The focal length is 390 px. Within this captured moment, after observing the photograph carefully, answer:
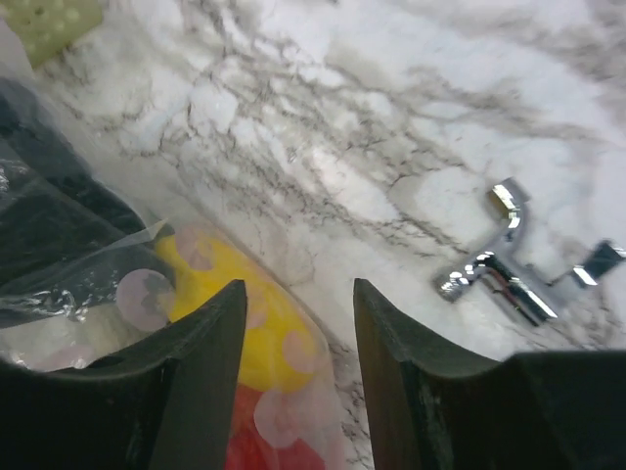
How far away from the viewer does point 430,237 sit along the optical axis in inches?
10.10

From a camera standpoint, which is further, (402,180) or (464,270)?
(402,180)

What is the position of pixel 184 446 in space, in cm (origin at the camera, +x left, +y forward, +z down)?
(2.7, 7.7, 4.3)

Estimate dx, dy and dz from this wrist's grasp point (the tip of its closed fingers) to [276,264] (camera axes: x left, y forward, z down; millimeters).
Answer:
(22, 125, 0)

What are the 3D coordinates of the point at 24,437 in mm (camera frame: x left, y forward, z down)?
(31, 41, 21)

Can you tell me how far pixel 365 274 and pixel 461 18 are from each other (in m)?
0.19

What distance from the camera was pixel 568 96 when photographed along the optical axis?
248 millimetres

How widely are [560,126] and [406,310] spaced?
0.514 feet

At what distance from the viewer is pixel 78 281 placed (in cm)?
16.0

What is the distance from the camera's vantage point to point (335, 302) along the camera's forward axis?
26.5 centimetres

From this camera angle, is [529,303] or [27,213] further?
[529,303]

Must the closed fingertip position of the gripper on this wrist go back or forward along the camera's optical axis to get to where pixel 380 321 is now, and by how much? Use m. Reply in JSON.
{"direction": "back", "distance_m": 0.049}

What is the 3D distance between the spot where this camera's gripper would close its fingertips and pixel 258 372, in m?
0.07

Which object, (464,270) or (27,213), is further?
(464,270)

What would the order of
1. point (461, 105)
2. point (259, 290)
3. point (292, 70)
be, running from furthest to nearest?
point (292, 70), point (461, 105), point (259, 290)

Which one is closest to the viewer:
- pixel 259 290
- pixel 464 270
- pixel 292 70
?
pixel 259 290

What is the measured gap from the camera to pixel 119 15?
0.31 m

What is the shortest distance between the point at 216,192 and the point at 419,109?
157 mm

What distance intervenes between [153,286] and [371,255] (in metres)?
0.14

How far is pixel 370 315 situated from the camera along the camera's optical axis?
0.353 feet

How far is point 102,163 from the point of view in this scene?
1.001 ft

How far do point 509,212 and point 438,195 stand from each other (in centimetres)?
4.5

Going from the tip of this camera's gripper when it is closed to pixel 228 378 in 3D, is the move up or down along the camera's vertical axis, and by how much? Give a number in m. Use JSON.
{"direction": "down", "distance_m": 0.023}

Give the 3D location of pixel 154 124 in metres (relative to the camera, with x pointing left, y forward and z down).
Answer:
(0.127, 0.300, -0.088)

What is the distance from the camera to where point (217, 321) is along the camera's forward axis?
0.10m

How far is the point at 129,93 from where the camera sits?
1.002 ft

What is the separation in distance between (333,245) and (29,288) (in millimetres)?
172
